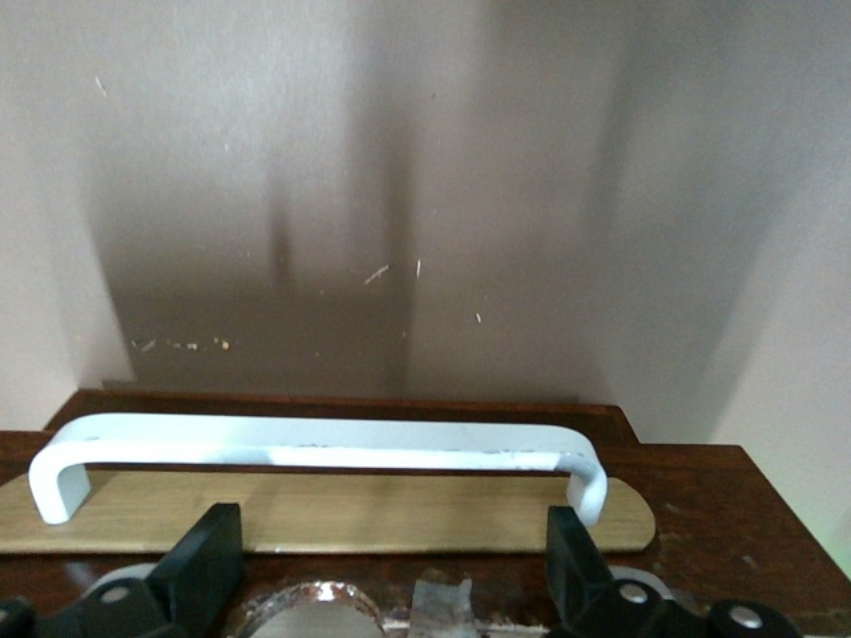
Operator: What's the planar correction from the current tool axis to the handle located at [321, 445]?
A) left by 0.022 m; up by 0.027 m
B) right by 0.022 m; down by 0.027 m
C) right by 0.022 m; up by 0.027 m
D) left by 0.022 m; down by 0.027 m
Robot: A
